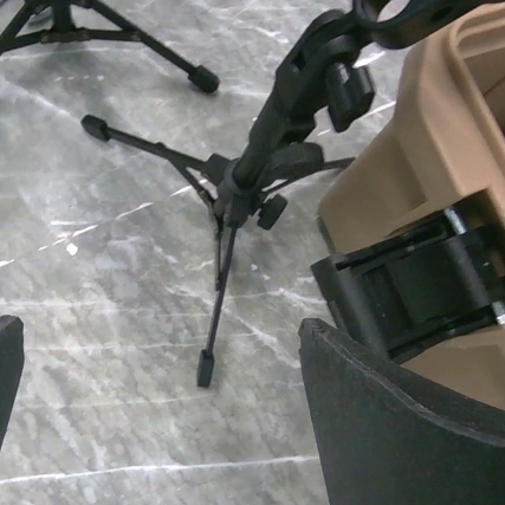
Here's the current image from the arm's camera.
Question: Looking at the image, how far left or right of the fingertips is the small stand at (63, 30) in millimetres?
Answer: Best guess: 74 millimetres to the left.

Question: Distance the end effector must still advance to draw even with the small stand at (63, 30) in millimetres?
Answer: It's 265 millimetres.

